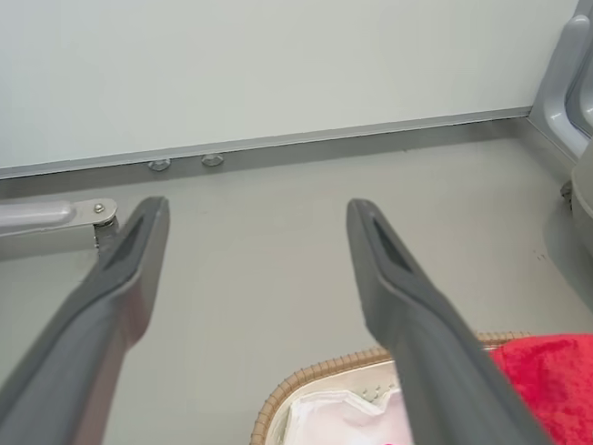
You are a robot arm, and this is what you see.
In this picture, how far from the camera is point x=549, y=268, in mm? Depth: 639 mm.
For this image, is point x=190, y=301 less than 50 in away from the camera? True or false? true
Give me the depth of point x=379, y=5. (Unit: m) Looks like 0.592 m.
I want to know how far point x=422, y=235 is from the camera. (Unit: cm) Around 67.2 cm.
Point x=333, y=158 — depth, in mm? I'd say 785 mm.
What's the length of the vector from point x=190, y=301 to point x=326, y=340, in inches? approx 7.1 in
